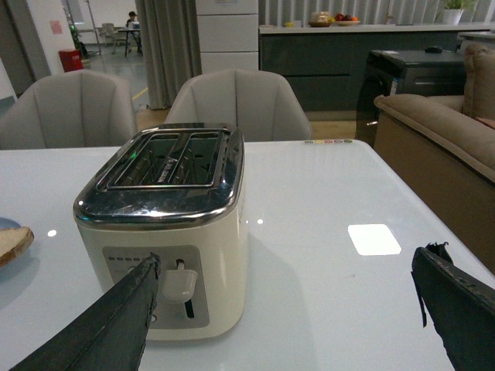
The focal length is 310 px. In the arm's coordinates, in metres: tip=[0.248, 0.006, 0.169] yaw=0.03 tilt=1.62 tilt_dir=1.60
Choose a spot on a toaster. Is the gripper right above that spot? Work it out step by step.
Toaster: at (167, 231)
Spot straight below the gripper: below the picture
Offset right in the picture ≈ -0.077 m
Offset up in the picture ≈ 0.126 m
Picture right, in the arm's axes = (cos(yaw), sin(yaw)) = (cos(0.03), sin(0.03)) = (1.000, 0.030)
Picture up, in the arm's axes = (-sin(yaw), cos(yaw)) = (-0.030, 1.000)
Move = offset right * picture right + offset up * picture up = -0.077 * (1.000, 0.030) + 0.126 * (-0.030, 1.000) = (-0.081, 0.124) m
Goal = tip + move = (0.248, 0.006) + (-0.081, 0.124) = (0.167, 0.130) m
Length of the move = sqrt((-0.081)^2 + 0.124^2) = 0.148 m
Lined up (within 0.02 m)? 0.148 >= 0.02, so no
